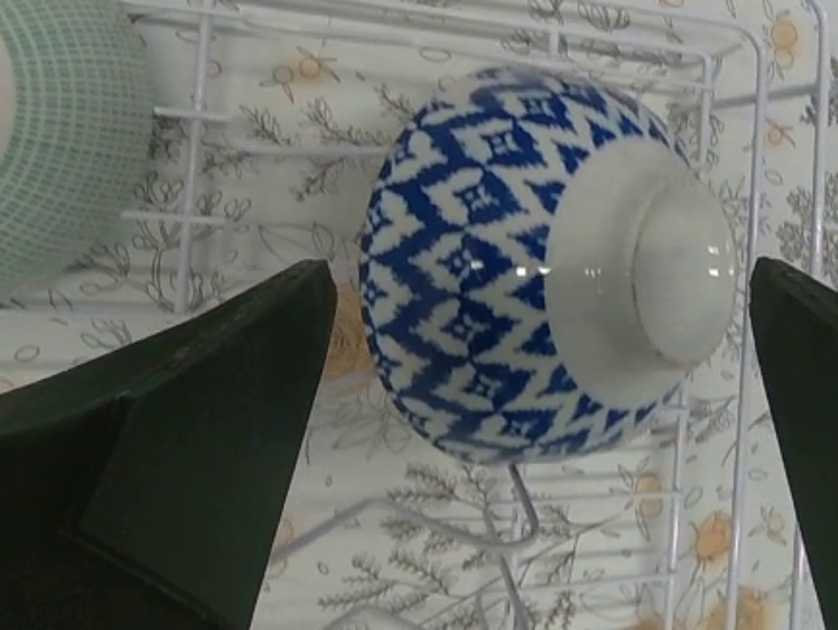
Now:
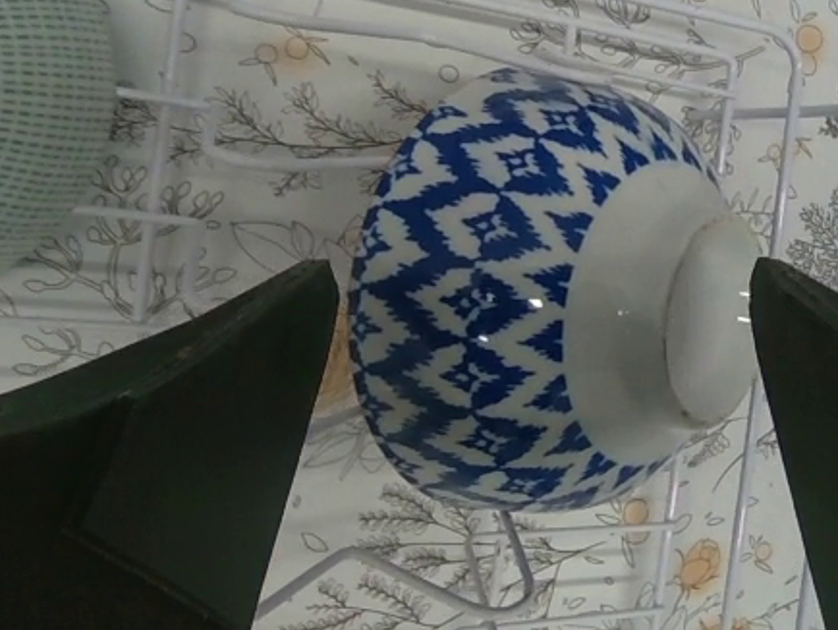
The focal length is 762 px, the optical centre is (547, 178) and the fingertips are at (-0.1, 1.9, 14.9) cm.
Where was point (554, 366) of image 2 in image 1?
[538, 314]
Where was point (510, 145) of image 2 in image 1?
[492, 128]
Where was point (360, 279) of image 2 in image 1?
[368, 252]
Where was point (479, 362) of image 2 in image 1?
[473, 314]
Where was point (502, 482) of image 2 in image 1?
[502, 425]
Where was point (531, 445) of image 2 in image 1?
[524, 387]
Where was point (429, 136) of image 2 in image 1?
[423, 126]
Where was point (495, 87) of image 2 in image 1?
[480, 83]
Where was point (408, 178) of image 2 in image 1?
[406, 163]
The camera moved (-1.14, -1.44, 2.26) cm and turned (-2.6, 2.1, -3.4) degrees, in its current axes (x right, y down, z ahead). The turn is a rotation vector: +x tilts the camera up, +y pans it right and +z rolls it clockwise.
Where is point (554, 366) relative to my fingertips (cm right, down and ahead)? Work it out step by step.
Same point in image 1: (538, 314)
Lens distortion: small
Without the rotation = (538, 314) rotated by (2.6, -2.1, 3.4) degrees = (503, 277)
Shift in y = 277 - 366 = -89 px
Pixels from centre = 277 - 178 = 99 px
Depth = (focal length * move down - pixels from centre * move ahead) / shift = (762 * (-1.44) - 99 * 2.26) / (-89) = (-1097.28 - 223.74) / (-89) = -1321.02 / (-89) = 14.8 cm
Right of the camera = (x - centre x) * depth / focal length = (554 - 547) * 14.8 / 762 = 0.1 cm
Down from the camera = (y - centre y) * depth / focal length = (366 - 178) * 14.8 / 762 = 3.7 cm
From the fingertips = (right, down, depth) - fingertips = (0.1, 3.7, 14.8) - (-0.1, 1.9, 14.9) = (0.2, 1.8, -0.1) cm
Between the fingers? maybe
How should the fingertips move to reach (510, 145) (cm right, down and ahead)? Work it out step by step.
Same point in image 1: (492, 128)
Lens distortion: small
Without the rotation = (492, 128) rotated by (2.6, -2.1, 3.4) degrees = (468, 89)
Shift in y = 89 - 145 = -56 px
Pixels from centre = 89 - 178 = -89 px
Depth = (focal length * move down - pixels from centre * move ahead) / shift = (762 * (-1.44) - (-89) * 2.26) / (-56) = (-1097.28 - (-201.14)) / (-56) = -896.14 / (-56) = 16.0 cm
Right of the camera = (x - centre x) * depth / focal length = (510 - 547) * 16.0 / 762 = -0.8 cm
Down from the camera = (y - centre y) * depth / focal length = (145 - 178) * 16.0 / 762 = -0.7 cm
From the fingertips = (right, down, depth) - fingertips = (-0.8, -0.7, 16.0) - (-0.1, 1.9, 14.9) = (-0.7, -2.6, 1.1) cm
Between the fingers? no
